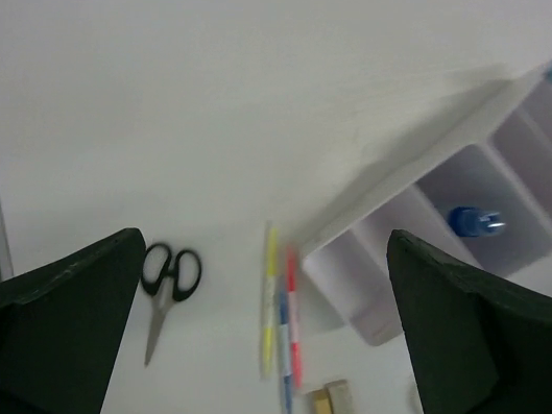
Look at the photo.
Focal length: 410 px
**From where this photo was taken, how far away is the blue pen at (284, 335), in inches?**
15.3 inches or so.

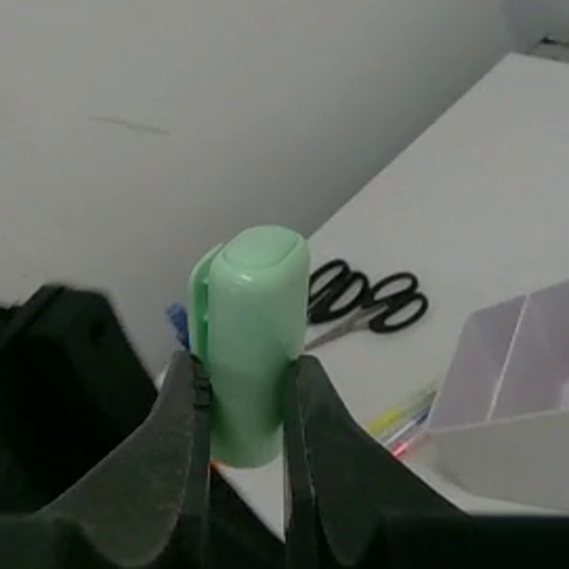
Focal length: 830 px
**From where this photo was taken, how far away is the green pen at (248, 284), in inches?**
5.4 inches or so.

